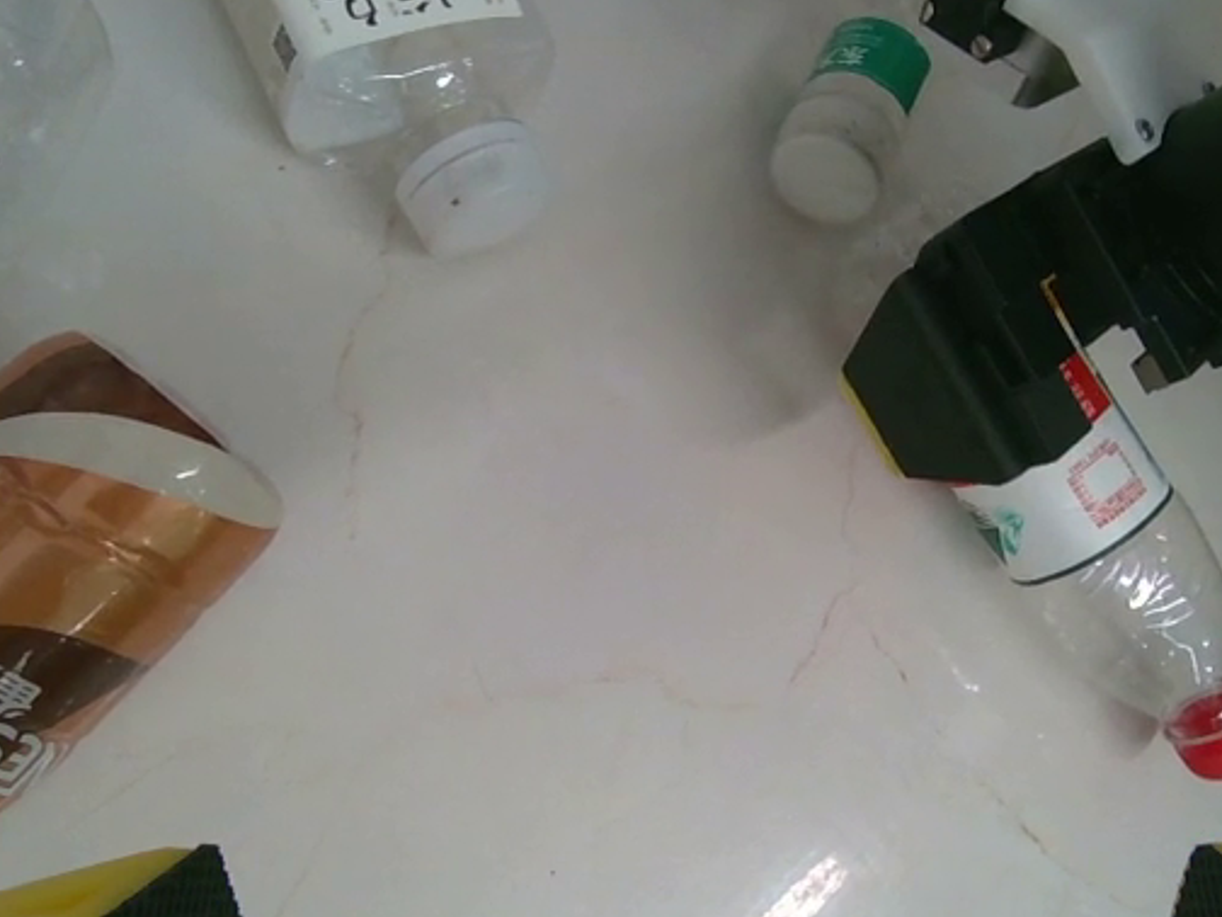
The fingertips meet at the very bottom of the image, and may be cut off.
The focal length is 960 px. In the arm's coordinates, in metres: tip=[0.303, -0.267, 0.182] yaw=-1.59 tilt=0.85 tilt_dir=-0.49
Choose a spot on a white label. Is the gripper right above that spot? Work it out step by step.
White label: pixel (1077, 505)
Going straight down, the gripper lands at: (390, 853)
Gap right in the picture ≈ 0.193 m
Gap up in the picture ≈ 0.101 m
Picture right, in the arm's axes = (cos(yaw), sin(yaw)) = (cos(-1.59), sin(-1.59)) = (-0.019, -1.000)
Picture up, in the arm's axes = (-sin(yaw), cos(yaw)) = (1.000, -0.019)
Move = gap right · picture right + gap up · picture up = 0.193 · (-0.019, -1.000) + 0.101 · (1.000, -0.019) = (0.097, -0.195) m
Target = tip + move = (0.303, -0.267) + (0.097, -0.195) = (0.400, -0.462) m
Length of the move = √(0.097² + (-0.195)²) = 0.218 m
Lined up (within 0.02 m)? 0.218 ≥ 0.02, so no
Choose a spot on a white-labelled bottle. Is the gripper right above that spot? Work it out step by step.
White-labelled bottle: pixel (398, 69)
Going straight down, the gripper lands at: (390, 853)
Gap right in the picture ≈ -0.021 m
Gap up in the picture ≈ 0.187 m
Picture right, in the arm's axes = (cos(yaw), sin(yaw)) = (cos(-1.59), sin(-1.59)) = (-0.019, -1.000)
Picture up, in the arm's axes = (-sin(yaw), cos(yaw)) = (1.000, -0.019)
Move = gap right · picture right + gap up · picture up = -0.021 · (-0.019, -1.000) + 0.187 · (1.000, -0.019) = (0.187, 0.017) m
Target = tip + move = (0.303, -0.267) + (0.187, 0.017) = (0.490, -0.250) m
Length of the move = √(0.187² + 0.017²) = 0.188 m
Lined up (within 0.02 m)? 0.188 ≥ 0.02, so no
